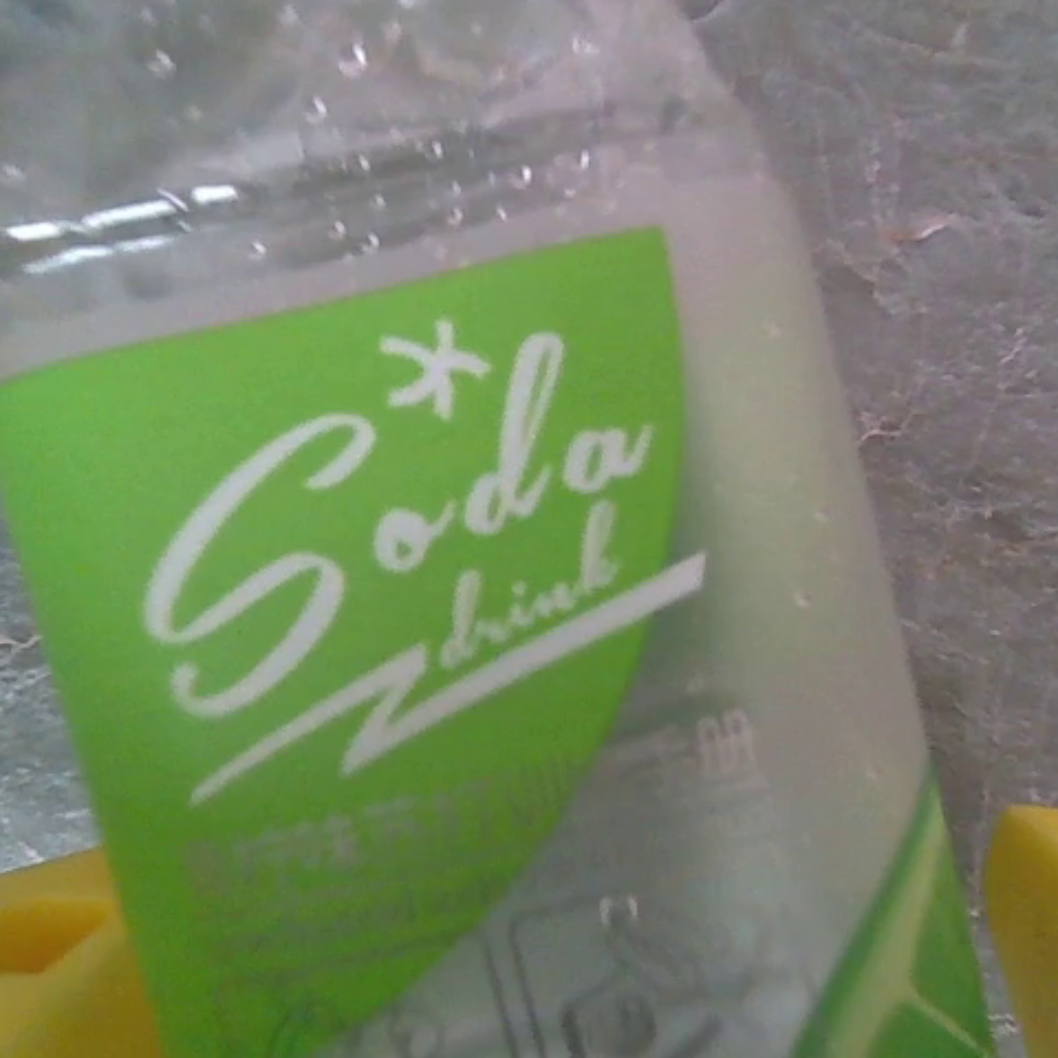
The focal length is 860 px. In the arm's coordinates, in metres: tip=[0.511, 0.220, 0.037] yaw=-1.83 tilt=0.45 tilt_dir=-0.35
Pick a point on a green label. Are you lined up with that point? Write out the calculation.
Green label: at (342, 545)
Where the gripper would land: (642, 805)
Gap right in the picture ≈ -0.018 m
Gap up in the picture ≈ 0.034 m
Picture right, in the arm's axes = (cos(yaw), sin(yaw)) = (cos(-1.83), sin(-1.83)) = (-0.256, -0.967)
Picture up, in the arm's axes = (-sin(yaw), cos(yaw)) = (0.967, -0.256)
Move = gap right × picture right + gap up × picture up = -0.018 × (-0.256, -0.967) + 0.034 × (0.967, -0.256) = (0.037, 0.009) m
Goal = tip + move = (0.511, 0.220) + (0.037, 0.009) = (0.548, 0.229) m
Distance to move = √(0.037² + 0.009²) = 0.038 m
Lined up (within 0.02 m)? 0.038 ≥ 0.02, so no
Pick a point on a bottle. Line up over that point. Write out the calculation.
Bottle: at (402, 373)
Where the gripper would land: (642, 805)
Gap right in the picture ≈ -0.016 m
Gap up in the picture ≈ 0.043 m
Picture right, in the arm's axes = (cos(yaw), sin(yaw)) = (cos(-1.83), sin(-1.83)) = (-0.256, -0.967)
Picture up, in the arm's axes = (-sin(yaw), cos(yaw)) = (0.967, -0.256)
Move = gap right × picture right + gap up × picture up = -0.016 × (-0.256, -0.967) + 0.043 × (0.967, -0.256) = (0.046, 0.004) m
Goal = tip + move = (0.511, 0.220) + (0.046, 0.004) = (0.557, 0.224) m
Distance to move = √(0.046² + 0.004²) = 0.046 m
Lined up already (within 0.02 m)? 0.046 ≥ 0.02, so no
